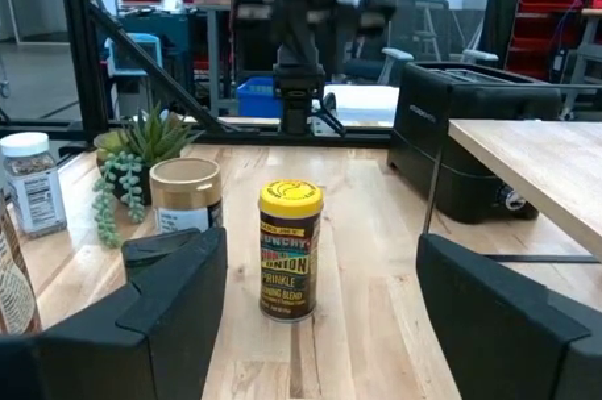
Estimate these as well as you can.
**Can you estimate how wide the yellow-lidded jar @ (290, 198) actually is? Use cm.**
4.3 centimeters.

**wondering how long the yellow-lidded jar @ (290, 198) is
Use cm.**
11.5 centimeters.

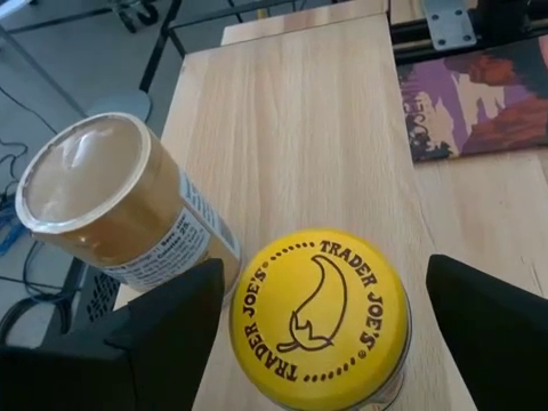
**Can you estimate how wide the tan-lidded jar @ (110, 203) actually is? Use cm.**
5.5 centimeters.

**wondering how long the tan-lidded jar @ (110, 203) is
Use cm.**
10.6 centimeters.

